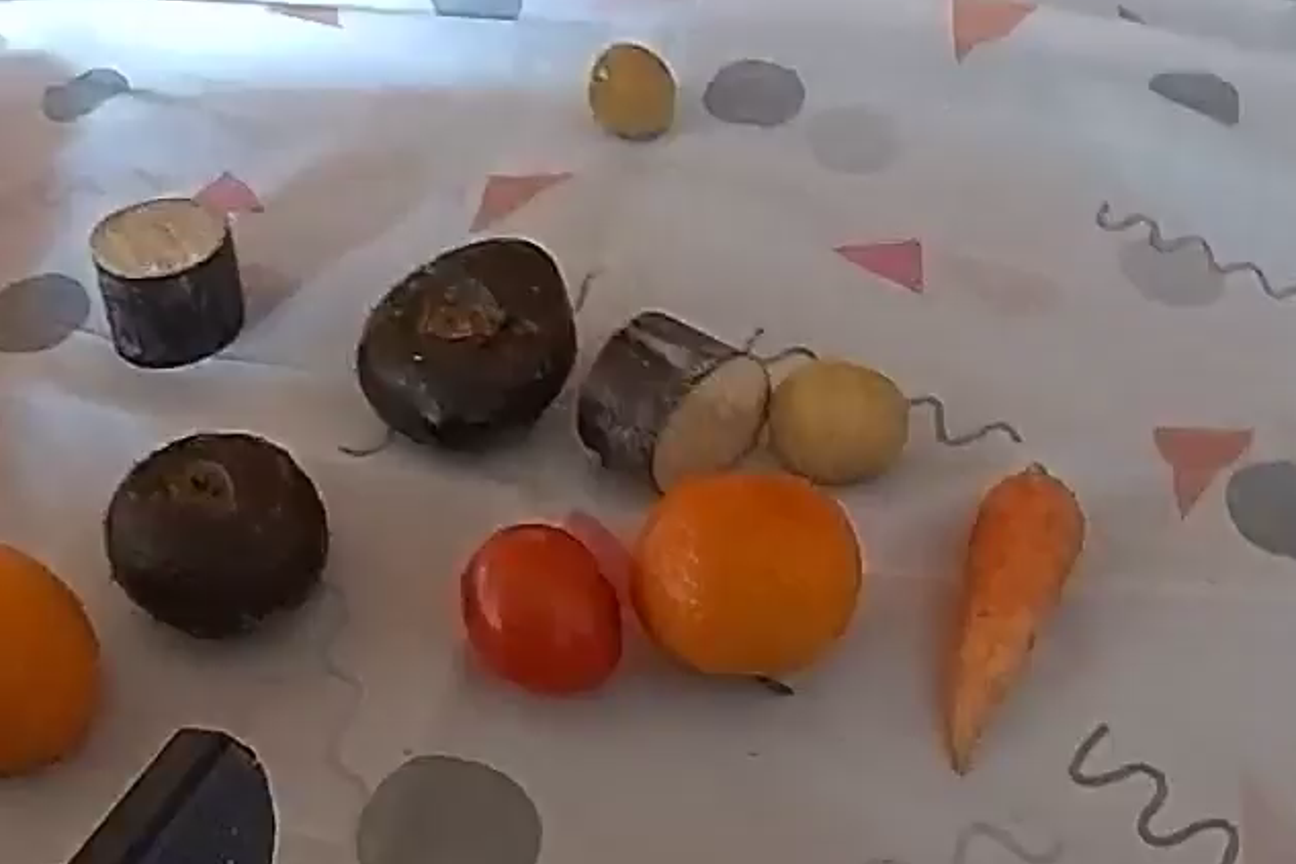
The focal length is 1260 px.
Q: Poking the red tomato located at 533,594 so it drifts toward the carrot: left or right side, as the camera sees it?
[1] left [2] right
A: 1
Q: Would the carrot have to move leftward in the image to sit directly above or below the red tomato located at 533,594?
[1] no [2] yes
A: 2
